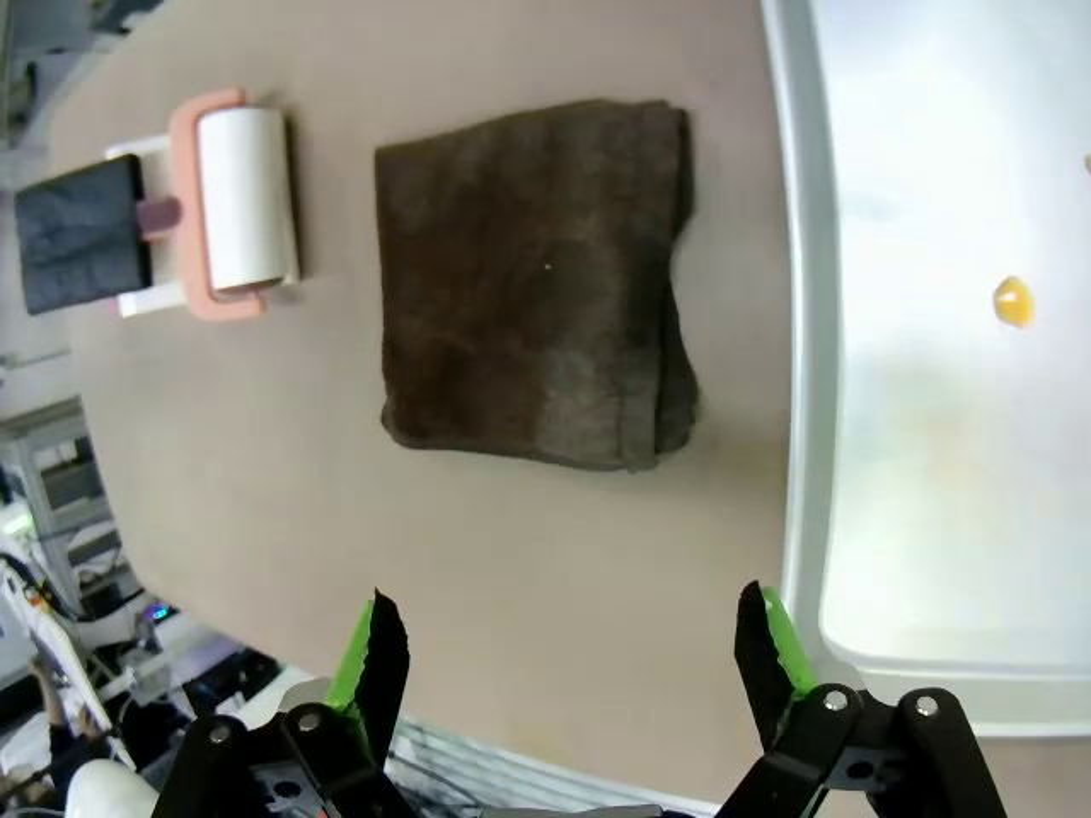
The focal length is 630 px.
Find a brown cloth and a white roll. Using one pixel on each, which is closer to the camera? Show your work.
Brown cloth: pixel (532, 225), depth ≈ 26.3 cm
White roll: pixel (241, 140), depth ≈ 29.5 cm
Compare the depths: 26.3 < 29.5
Answer: brown cloth
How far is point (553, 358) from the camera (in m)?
0.270
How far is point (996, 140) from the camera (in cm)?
17.3
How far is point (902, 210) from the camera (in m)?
0.199
